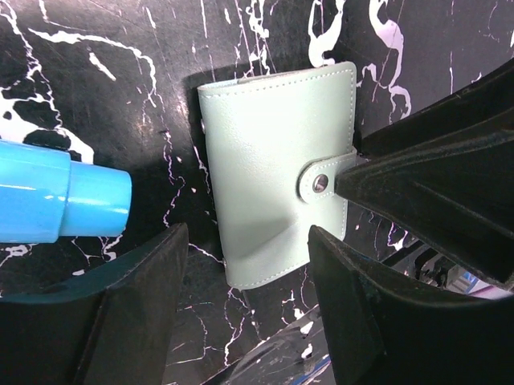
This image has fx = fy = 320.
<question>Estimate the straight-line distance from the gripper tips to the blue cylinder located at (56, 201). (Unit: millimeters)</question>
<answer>about 81 mm</answer>
